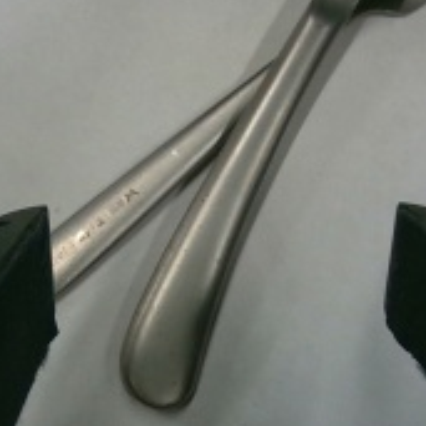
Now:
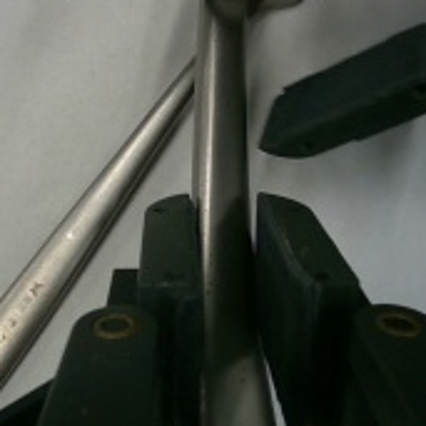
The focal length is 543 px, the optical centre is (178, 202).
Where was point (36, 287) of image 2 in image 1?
[131, 194]
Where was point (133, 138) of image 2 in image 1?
[244, 87]
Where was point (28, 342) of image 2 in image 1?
[110, 247]
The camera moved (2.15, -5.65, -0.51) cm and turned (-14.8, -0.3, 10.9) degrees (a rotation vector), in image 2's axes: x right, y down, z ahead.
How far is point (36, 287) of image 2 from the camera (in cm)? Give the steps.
In image 1: (131, 194)
Lens distortion: small
Corrected for the turn = (131, 194) rotated by (14.8, 0.3, -10.9) degrees = (118, 60)
Disparity in y = 60 - 287 = -227 px
Pixels from centre = 60 - 202 = -142 px
Depth = (focal length * move down - pixels from centre * move ahead) / disparity = (543 * (-5.65) - (-142) * (-0.51)) / (-227) = (-3067.95 - 72.42) / (-227) = -3140.37 / (-227) = 13.8 cm
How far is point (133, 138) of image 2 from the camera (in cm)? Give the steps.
In image 1: (244, 87)
Lens distortion: small
Corrected for the turn = (244, 87) rotated by (14.8, 0.3, -10.9) degrees = (214, -83)
Disparity in y = -83 - 138 = -221 px
Pixels from centre = -83 - 202 = -285 px
Depth = (focal length * move down - pixels from centre * move ahead) / disparity = (543 * (-5.65) - (-285) * (-0.51)) / (-221) = (-3067.95 - 145.35) / (-221) = -3213.3 / (-221) = 14.5 cm
